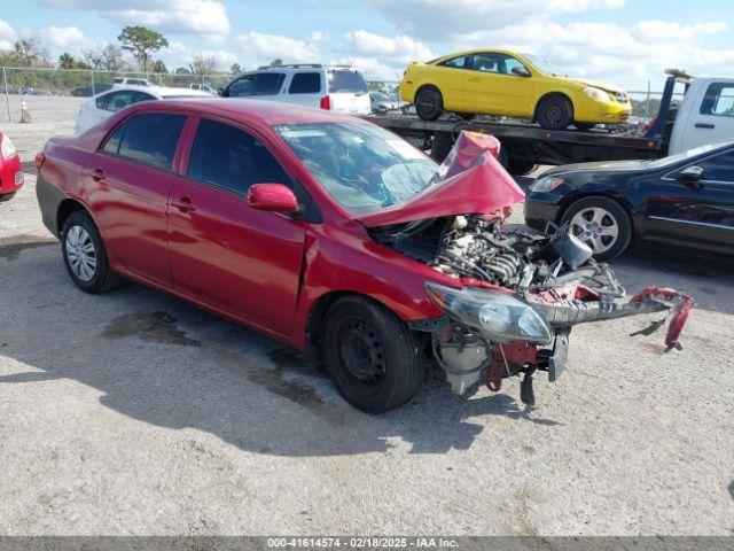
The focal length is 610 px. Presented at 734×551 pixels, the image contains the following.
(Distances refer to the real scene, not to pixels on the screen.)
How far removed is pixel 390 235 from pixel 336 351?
0.77 metres

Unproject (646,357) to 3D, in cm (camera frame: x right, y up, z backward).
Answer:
(208, -61, -454)

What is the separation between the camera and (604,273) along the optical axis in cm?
406

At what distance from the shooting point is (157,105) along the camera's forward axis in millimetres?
4742

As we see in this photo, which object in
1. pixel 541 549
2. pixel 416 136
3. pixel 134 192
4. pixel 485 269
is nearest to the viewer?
pixel 541 549

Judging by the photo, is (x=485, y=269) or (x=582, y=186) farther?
(x=582, y=186)

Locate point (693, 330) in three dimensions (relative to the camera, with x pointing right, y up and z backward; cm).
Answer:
(273, -46, -511)

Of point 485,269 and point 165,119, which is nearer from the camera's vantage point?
point 485,269

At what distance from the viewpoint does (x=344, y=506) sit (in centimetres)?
282

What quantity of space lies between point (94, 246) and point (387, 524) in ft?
11.6

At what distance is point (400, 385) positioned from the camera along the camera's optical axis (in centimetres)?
335

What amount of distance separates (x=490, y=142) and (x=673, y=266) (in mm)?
3638

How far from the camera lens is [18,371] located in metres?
3.91

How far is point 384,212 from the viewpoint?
11.5ft

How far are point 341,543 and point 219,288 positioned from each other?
2049 millimetres

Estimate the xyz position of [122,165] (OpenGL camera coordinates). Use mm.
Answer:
(-1906, 853, -4746)

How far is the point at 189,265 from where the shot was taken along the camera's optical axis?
4258 mm

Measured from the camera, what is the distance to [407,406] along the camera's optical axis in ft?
12.1

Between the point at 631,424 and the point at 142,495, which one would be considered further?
the point at 631,424

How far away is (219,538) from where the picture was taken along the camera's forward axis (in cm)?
259

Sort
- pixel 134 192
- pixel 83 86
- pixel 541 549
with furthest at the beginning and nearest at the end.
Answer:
1. pixel 83 86
2. pixel 134 192
3. pixel 541 549

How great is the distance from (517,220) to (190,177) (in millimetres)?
5889

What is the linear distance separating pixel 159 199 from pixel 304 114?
1206 mm
